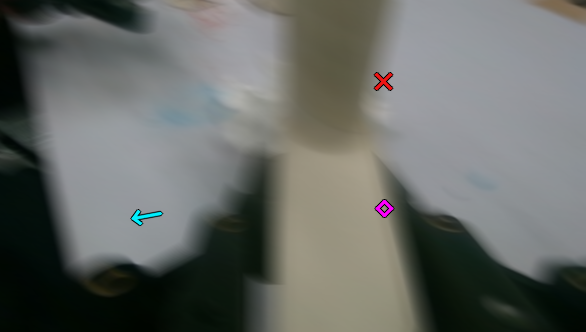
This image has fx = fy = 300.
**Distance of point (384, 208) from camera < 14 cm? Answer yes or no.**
Yes.

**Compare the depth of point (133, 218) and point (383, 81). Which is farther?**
point (383, 81)

